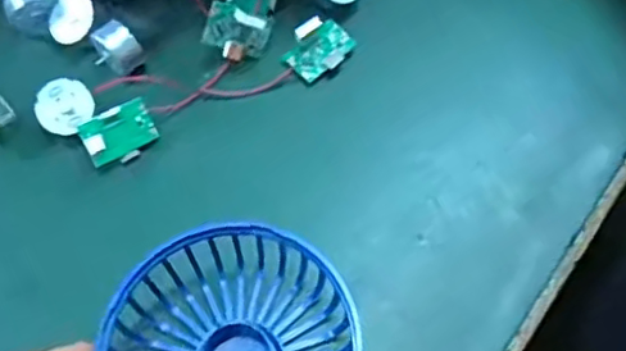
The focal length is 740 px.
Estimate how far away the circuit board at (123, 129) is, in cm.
32.1
